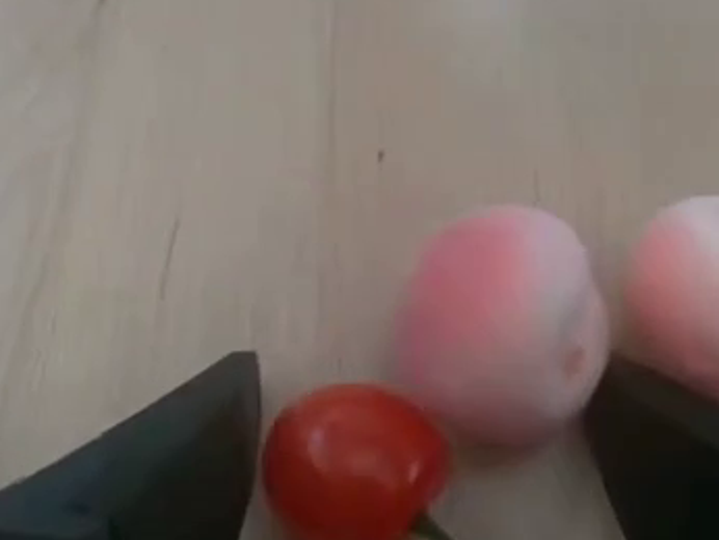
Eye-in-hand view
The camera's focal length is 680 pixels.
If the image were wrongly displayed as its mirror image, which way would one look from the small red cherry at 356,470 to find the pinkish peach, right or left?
left

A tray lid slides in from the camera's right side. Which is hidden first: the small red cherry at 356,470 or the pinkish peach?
the pinkish peach

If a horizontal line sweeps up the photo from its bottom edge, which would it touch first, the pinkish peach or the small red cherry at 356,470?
the small red cherry

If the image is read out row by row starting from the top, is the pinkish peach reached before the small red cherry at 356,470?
yes

